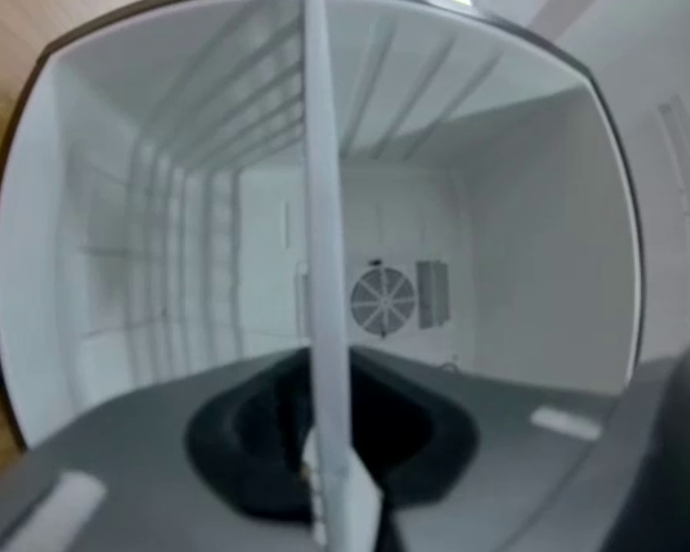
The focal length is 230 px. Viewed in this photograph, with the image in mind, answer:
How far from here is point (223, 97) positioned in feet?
0.401

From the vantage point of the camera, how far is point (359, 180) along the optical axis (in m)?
0.266

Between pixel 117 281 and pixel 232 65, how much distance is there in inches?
7.30

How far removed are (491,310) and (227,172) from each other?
0.367 m

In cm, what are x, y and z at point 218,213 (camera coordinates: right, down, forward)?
(-14.8, -6.9, 24.0)

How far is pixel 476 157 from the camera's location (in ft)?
0.804

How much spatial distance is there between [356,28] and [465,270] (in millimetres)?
298

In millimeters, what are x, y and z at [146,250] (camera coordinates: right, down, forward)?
(-186, -17, 173)

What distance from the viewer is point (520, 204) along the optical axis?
207 millimetres

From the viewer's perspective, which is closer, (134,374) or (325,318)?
(325,318)

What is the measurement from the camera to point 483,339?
289mm

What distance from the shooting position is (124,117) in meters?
0.109

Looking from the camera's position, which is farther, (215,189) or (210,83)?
(215,189)

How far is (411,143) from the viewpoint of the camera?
218 millimetres

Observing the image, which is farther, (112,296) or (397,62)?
(112,296)

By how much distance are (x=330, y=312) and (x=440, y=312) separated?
10.33 inches

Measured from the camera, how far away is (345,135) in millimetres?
200
